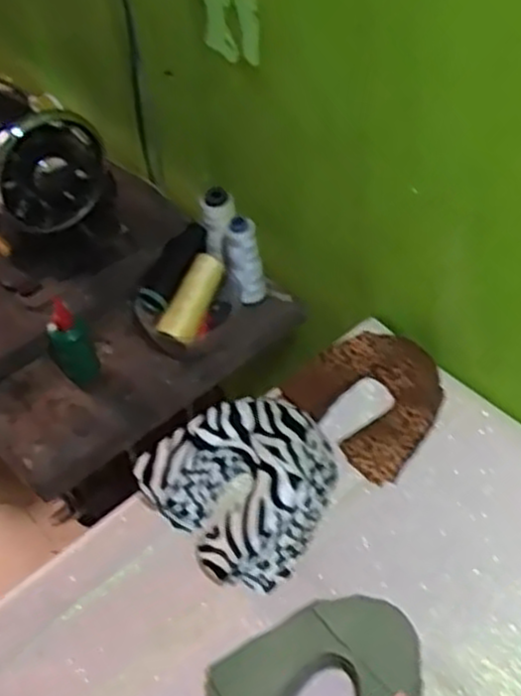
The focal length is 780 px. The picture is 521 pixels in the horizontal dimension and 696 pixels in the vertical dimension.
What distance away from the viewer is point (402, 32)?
2.395 ft

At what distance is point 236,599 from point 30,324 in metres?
0.434

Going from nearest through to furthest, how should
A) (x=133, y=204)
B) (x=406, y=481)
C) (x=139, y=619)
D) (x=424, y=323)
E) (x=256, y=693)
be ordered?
1. (x=256, y=693)
2. (x=139, y=619)
3. (x=406, y=481)
4. (x=424, y=323)
5. (x=133, y=204)

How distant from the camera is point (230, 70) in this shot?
935 millimetres

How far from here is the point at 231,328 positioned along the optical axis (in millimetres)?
938

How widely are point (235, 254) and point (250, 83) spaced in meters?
0.190

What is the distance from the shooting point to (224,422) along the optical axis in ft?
2.568

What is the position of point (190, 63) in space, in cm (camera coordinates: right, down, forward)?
(-8.4, -34.8, 101.0)

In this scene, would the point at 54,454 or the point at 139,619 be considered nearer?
the point at 139,619

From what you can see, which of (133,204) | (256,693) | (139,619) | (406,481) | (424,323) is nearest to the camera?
(256,693)

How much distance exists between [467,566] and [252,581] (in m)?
0.210

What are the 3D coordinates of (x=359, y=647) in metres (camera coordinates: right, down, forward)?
(0.086, 0.260, 0.655)

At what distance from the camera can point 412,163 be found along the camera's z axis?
79.2 centimetres

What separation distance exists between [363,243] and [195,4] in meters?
0.331

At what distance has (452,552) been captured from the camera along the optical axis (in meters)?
0.746

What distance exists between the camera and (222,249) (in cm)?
97.0

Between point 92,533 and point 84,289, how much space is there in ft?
1.138

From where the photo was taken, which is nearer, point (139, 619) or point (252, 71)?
point (139, 619)

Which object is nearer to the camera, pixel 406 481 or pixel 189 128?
pixel 406 481

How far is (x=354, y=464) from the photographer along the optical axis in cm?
81.0

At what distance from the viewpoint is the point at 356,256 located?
91.2cm

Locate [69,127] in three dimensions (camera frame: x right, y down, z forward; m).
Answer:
(-0.204, -0.236, 0.887)

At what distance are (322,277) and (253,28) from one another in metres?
0.281
